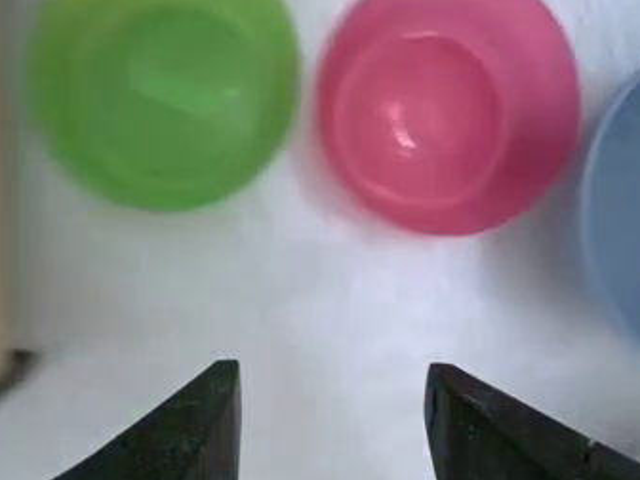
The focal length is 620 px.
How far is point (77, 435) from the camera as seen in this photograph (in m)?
0.314

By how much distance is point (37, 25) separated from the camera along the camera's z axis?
288mm

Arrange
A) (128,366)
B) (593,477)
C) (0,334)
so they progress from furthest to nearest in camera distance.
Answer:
(128,366) > (0,334) > (593,477)

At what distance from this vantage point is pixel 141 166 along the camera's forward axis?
1.003 feet

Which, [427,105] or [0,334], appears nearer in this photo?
[0,334]

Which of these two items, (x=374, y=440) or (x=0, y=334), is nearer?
(x=0, y=334)

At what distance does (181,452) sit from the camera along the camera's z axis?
2.68 inches

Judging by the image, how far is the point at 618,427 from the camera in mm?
362

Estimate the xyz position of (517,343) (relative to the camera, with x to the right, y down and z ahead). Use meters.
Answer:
(0.109, 0.059, 0.349)

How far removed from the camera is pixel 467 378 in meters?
0.099

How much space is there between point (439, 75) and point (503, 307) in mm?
130

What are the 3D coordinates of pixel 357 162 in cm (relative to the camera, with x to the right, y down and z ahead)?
(1.8, -3.9, 32.5)

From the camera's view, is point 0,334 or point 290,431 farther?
point 290,431

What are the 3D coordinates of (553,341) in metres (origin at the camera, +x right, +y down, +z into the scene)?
(0.130, 0.058, 0.353)

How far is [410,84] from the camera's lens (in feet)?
1.087

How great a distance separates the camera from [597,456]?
0.071 metres

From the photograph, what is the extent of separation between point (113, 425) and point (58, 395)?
33mm

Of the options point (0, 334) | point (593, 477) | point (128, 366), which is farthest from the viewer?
point (128, 366)

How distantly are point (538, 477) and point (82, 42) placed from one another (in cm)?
29.6

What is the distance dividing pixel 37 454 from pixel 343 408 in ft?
0.549

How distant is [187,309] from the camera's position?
320 millimetres

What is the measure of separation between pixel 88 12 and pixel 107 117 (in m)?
0.050

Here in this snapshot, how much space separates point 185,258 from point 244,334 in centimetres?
5.1
